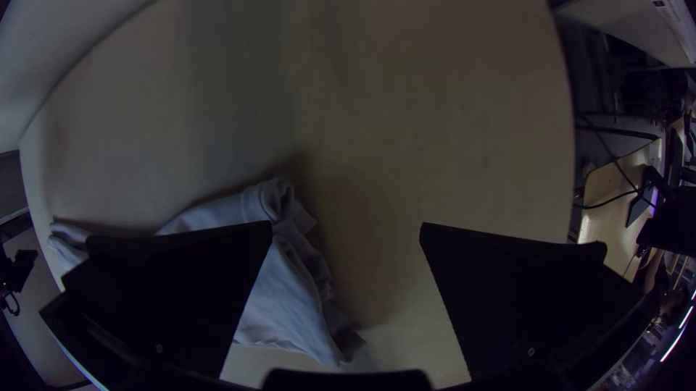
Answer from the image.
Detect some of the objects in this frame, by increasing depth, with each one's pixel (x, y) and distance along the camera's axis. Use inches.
- light gray cloth: [289, 306], 7.0 in
- wooden table: [386, 119], 7.8 in

